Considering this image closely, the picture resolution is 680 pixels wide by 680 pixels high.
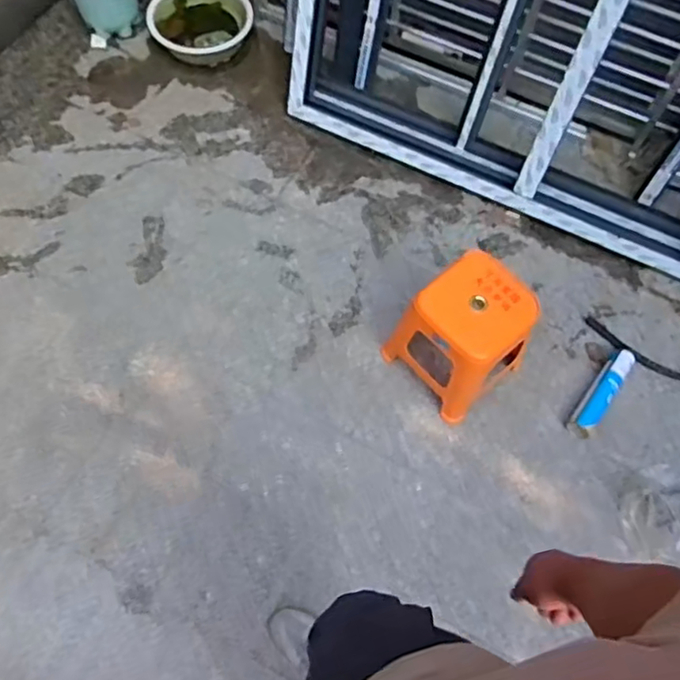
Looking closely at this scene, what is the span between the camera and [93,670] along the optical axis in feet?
4.688

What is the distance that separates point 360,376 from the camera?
1731mm

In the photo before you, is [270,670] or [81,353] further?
[81,353]

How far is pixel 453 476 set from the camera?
162.7cm

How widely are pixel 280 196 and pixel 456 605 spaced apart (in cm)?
131.0

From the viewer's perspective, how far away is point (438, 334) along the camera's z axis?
4.863 ft

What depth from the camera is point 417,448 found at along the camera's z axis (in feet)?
5.411

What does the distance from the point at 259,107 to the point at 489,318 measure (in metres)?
1.191

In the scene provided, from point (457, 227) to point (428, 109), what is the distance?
22.16 inches

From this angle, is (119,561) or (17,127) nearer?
(119,561)

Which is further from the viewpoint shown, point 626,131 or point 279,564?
point 626,131

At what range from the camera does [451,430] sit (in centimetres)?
167.0

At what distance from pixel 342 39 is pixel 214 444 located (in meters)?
1.415

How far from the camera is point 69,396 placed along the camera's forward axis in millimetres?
1666

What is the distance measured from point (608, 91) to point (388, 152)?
29.09 inches

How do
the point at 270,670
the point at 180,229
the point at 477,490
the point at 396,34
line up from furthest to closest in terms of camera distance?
the point at 396,34 > the point at 180,229 > the point at 477,490 > the point at 270,670

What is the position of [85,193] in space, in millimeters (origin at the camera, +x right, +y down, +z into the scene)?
(-813, -463, 1972)

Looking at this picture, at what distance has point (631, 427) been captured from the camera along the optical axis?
1.689 meters

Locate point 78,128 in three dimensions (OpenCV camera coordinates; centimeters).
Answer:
(-88.1, -70.8, 209.3)

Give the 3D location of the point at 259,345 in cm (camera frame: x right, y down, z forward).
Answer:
(-23.0, 1.9, 174.3)

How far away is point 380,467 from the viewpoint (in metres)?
1.623

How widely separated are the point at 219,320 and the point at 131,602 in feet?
2.554

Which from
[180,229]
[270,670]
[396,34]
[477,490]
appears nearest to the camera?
[270,670]
